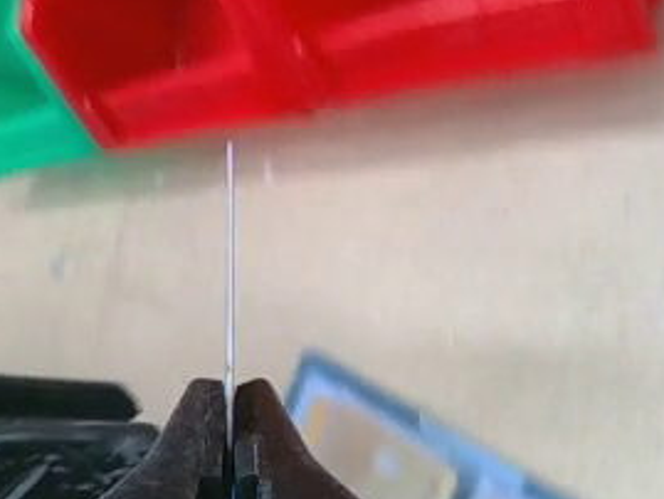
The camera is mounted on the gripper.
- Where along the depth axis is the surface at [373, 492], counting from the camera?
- around 12.8 inches
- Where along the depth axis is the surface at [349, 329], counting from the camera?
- around 13.7 inches
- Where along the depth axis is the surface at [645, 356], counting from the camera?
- around 10.9 inches
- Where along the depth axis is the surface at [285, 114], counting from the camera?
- around 13.5 inches
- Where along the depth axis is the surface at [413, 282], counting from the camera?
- around 13.1 inches
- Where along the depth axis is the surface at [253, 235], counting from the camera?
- around 15.3 inches
